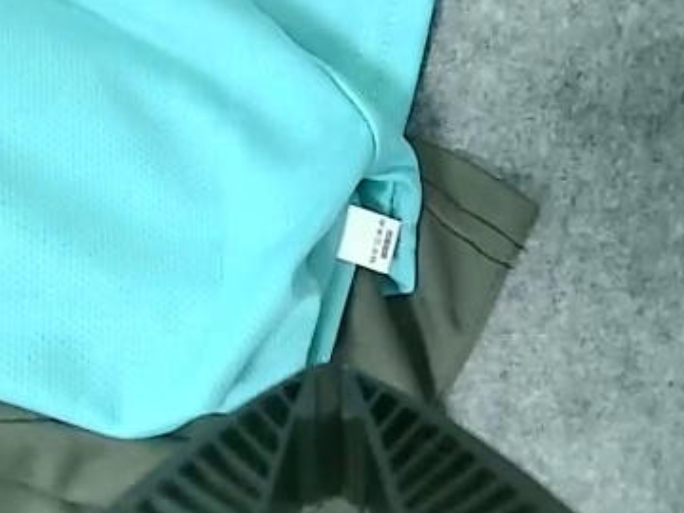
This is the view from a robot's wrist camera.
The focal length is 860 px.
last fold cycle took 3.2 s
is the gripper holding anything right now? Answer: It doesn't appear to be holding anything, though its dark ribbed fingers are over the clothing and their tips may be near the fabric.
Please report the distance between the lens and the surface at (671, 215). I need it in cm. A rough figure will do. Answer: Around 21 cm
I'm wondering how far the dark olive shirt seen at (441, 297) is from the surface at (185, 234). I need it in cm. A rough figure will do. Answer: Around 7 cm
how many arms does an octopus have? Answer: An octopus has eight arms.
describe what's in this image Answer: A bright turquoise garment with a small white tag lies on top of a dark olive one on a grey surface, with a dark ribbed gripper at the bottom edge.
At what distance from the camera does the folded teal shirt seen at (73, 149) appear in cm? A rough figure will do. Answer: Around 18 cm
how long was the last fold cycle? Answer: The last fold cycle took 3.2 s.
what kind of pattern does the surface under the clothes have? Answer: It has a mottled, speckled pattern.
